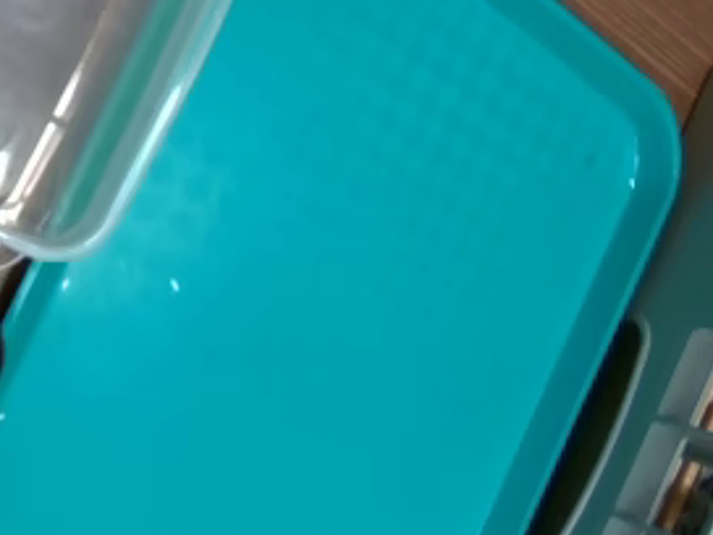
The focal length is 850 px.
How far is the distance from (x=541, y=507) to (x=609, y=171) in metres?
0.185

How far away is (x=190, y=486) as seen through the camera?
14.89 inches

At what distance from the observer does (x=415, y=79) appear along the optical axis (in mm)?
424

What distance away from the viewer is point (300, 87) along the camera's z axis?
390 mm

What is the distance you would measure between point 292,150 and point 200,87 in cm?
5.2

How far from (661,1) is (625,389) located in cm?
21.5

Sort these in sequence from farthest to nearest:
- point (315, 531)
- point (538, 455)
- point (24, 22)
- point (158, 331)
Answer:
point (538, 455) → point (315, 531) → point (158, 331) → point (24, 22)

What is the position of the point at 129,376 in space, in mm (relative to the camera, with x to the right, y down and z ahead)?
(-98, 47, 358)

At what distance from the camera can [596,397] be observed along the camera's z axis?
48.9cm

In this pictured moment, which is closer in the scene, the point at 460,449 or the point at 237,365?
the point at 237,365

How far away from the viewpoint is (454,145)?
1.443ft

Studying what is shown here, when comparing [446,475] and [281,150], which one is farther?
[446,475]

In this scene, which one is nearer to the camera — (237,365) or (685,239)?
(237,365)

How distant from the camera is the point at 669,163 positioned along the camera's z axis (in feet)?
1.652

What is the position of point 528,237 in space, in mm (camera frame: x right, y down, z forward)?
(87, -15, 472)

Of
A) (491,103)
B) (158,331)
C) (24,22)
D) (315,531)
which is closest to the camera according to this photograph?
(24,22)

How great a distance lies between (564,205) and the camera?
0.483 m

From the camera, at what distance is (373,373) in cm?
42.7

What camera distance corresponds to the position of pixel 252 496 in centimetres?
39.7

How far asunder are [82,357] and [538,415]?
0.847 ft

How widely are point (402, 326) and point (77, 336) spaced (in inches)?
6.49

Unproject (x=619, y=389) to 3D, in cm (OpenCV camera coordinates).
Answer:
(13.6, 6.6, 48.3)

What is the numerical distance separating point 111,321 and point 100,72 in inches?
4.05
